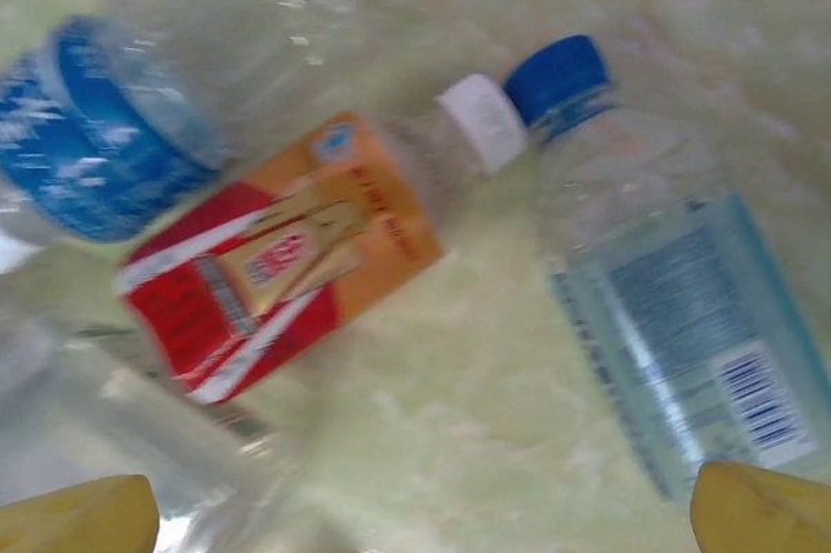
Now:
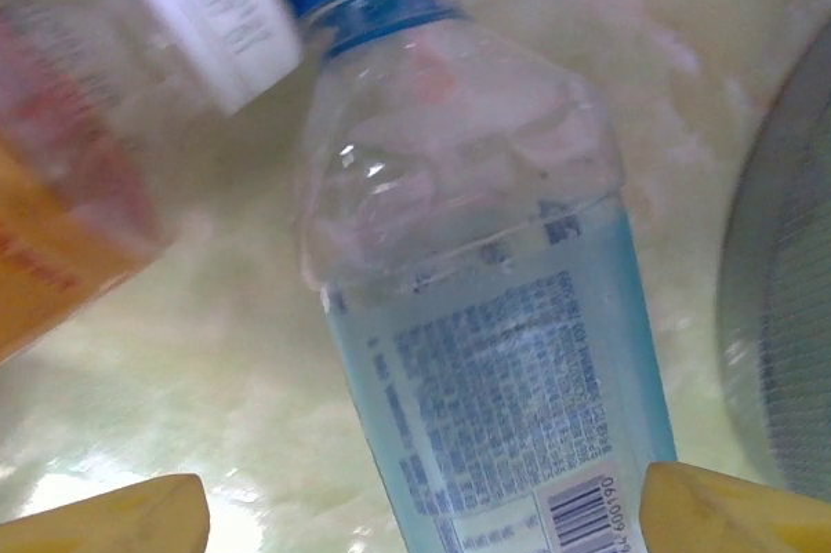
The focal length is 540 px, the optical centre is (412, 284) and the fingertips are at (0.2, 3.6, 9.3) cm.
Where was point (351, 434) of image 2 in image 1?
[542, 393]
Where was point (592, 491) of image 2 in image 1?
[750, 362]
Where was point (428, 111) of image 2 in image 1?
[606, 156]
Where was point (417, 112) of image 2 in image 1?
[600, 158]
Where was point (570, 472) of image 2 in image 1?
[730, 349]
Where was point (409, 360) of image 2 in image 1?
[617, 287]
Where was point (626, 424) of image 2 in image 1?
[765, 319]
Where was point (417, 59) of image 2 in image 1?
[595, 133]
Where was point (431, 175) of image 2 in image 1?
[613, 187]
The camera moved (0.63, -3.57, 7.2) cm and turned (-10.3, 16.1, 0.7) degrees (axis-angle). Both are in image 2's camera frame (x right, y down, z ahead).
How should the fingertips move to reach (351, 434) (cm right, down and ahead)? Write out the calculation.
In image 1: (542, 393)
Lens distortion: small
Corrected for the turn = (542, 393) rotated by (10.3, -16.1, -0.7) degrees = (387, 292)
Parallax in y = 292 − 434 = -142 px
Pixels from centre = 292 − 284 = 8 px
Depth = (focal length × move down − pixels from centre × move ahead) / parallax = (540 × (-3.57) − 8 × 7.2) / (-142) = (-1927.8 − 57.6) / (-142) = -1985.4 / (-142) = 14.0 cm
Right of the camera = (x − centre x) × depth / focal length = (351 − 412) × 14.0 / 540 = -1.6 cm
Down from the camera = (y − centre y) × depth / focal length = (434 − 284) × 14.0 / 540 = 3.9 cm
From the fingertips = (right, down, depth) − fingertips = (-1.6, 3.9, 14.0) − (0.2, 3.6, 9.3) = (-1.8, 0.3, 4.7) cm
Between the fingers? no
